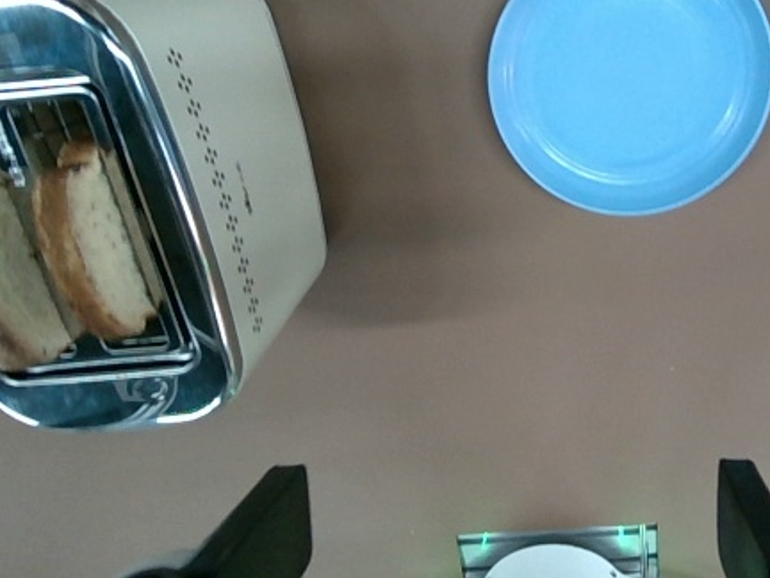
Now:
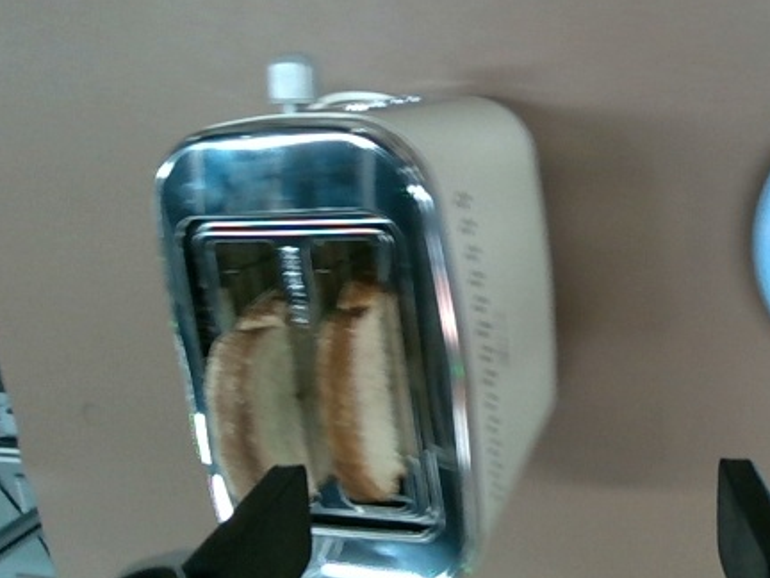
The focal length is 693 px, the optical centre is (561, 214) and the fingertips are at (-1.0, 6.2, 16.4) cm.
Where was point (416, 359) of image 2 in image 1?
[144, 209]
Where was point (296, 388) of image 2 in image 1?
[30, 248]
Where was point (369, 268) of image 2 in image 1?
[87, 128]
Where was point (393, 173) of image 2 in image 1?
[87, 33]
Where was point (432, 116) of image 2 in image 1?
out of view
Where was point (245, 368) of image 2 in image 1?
out of view
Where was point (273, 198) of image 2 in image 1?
out of view
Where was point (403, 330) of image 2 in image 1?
[129, 184]
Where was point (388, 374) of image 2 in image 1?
[119, 224]
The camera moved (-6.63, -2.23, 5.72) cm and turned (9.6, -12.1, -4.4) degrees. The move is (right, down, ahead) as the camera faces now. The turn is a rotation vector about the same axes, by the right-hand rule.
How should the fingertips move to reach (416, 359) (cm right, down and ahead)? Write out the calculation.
Same point in image 1: (144, 209)
Lens distortion: small
With the camera's turn undone = (144, 209) rotated by (-9.6, 12.1, 4.4) degrees = (318, 297)
Parallax in x = 318 - 416 = -98 px
Pixels from centre = 318 - 561 = -243 px
Depth = (focal length * move right - pixels from centre * move ahead) / parallax = (693 * (-6.63) - (-243) * 5.72) / (-98) = (-4594.59 - (-1389.96)) / (-98) = -3204.63 / (-98) = 32.7 cm
Right of the camera = (x - centre x) * depth / focal length = (416 - 561) * 32.7 / 693 = -6.8 cm
Down from the camera = (y - centre y) * depth / focal length = (359 - 214) * 32.7 / 693 = 6.8 cm
From the fingertips = (right, down, depth) - fingertips = (-6.8, 6.8, 32.7) - (-1.0, 6.2, 16.4) = (-5.8, 0.6, 16.3) cm
Would closing now pinch that exact spot? no
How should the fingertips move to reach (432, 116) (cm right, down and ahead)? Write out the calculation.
Same point in image 1: out of view, so can't triangulate
Depth ≈ 35.9 cm
Right of the camera = (x - centre x) * depth / focal length = (432 - 561) * 35.9 / 693 = -6.7 cm
Down from the camera = (y - centre y) * depth / focal length = (116 - 214) * 35.9 / 693 = -5.1 cm
From the fingertips = (right, down, depth) - fingertips = (-6.7, -5.1, 35.9) - (-1.0, 6.2, 16.4) = (-5.7, -11.3, 19.5) cm
Would closing now pinch that exact spot? no
